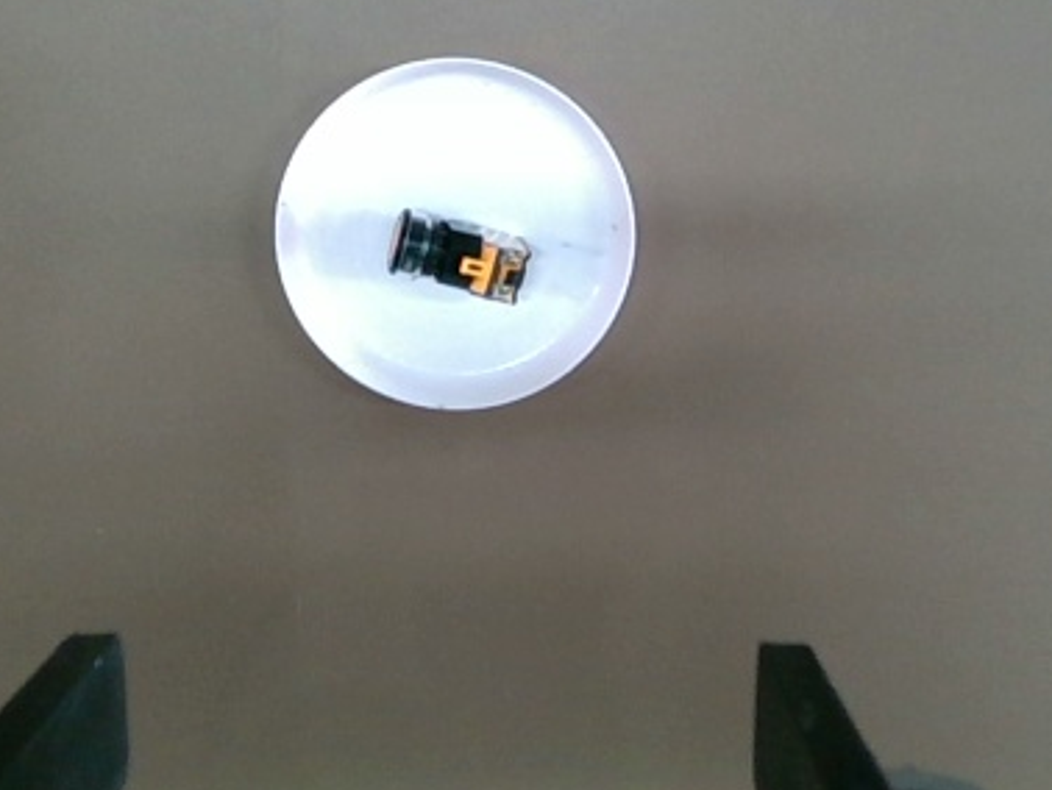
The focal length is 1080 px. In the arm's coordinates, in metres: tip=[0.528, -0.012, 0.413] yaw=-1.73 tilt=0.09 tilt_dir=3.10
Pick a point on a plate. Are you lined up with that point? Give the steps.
Plate: pixel (455, 140)
Where the gripper would land: (483, 235)
Gap right in the picture ≈ -0.015 m
Gap up in the picture ≈ 0.046 m
Picture right, in the arm's axes = (cos(yaw), sin(yaw)) = (cos(-1.73), sin(-1.73)) = (-0.159, -0.987)
Picture up, in the arm's axes = (-sin(yaw), cos(yaw)) = (0.987, -0.159)
Move = gap right × picture right + gap up × picture up = -0.015 × (-0.159, -0.987) + 0.046 × (0.987, -0.159) = (0.048, 0.007) m
Goal = tip + move = (0.528, -0.012) + (0.048, 0.007) = (0.576, -0.005) m
Distance to move = √(0.048² + 0.007²) = 0.049 m
Lined up (within 0.02 m)? 0.049 ≥ 0.02, so no
